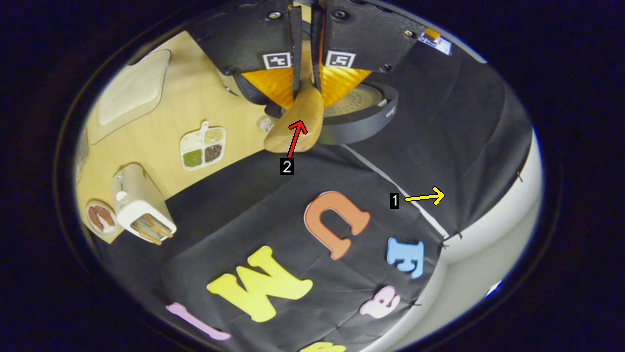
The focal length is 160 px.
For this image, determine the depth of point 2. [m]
0.090
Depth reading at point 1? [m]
0.703
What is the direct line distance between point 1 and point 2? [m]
1.039
